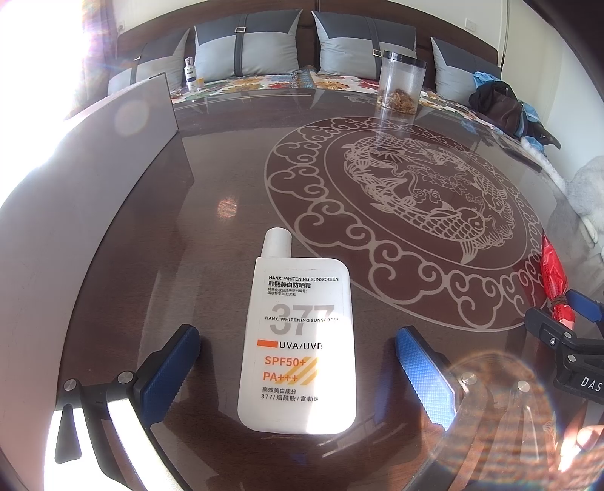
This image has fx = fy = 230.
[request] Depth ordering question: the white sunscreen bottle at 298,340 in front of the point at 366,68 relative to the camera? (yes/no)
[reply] Yes.
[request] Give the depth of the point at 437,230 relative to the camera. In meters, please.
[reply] Its depth is about 0.158 m.
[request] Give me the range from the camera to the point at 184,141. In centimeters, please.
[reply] Somewhere near 25.3 cm.
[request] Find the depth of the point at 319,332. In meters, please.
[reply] Close to 0.097 m.
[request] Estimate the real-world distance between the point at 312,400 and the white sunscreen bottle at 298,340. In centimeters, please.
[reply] I get 2.7 cm.
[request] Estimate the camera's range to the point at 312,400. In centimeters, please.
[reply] 8.0 cm or so.
